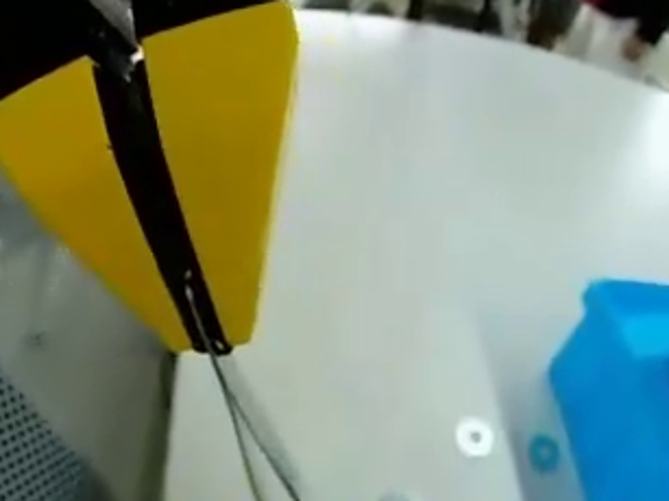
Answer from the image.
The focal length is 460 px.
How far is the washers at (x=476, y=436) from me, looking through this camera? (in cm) ~17.4 cm
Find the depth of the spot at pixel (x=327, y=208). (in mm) ~270 mm
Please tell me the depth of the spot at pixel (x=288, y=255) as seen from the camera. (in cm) ~23.6 cm
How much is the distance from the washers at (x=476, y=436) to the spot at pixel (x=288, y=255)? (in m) ~0.127 m
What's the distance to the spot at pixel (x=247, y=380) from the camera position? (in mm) ~180 mm
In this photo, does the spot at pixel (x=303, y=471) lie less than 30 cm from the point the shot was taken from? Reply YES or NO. YES
